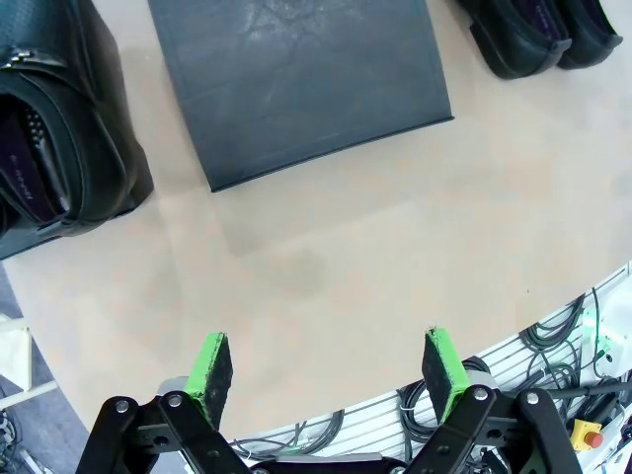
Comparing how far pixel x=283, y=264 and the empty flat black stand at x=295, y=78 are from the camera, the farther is pixel x=283, y=264.
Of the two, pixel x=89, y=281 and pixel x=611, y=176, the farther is pixel x=611, y=176.
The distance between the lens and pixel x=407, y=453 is 56 centimetres.
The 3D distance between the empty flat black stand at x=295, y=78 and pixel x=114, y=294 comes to 28 centimetres.
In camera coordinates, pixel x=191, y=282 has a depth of 34 centimetres.
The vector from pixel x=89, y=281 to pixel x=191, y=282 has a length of 12 centimetres.
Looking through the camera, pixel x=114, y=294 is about 33 centimetres away.
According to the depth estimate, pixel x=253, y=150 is 27 centimetres from the camera.
